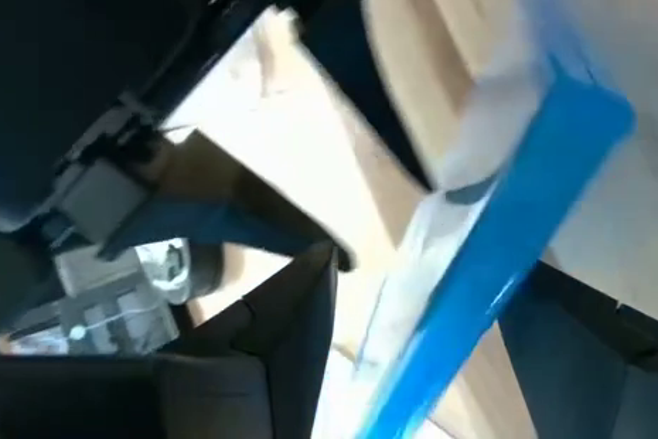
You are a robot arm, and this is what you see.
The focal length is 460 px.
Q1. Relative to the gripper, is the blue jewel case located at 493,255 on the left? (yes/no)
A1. no

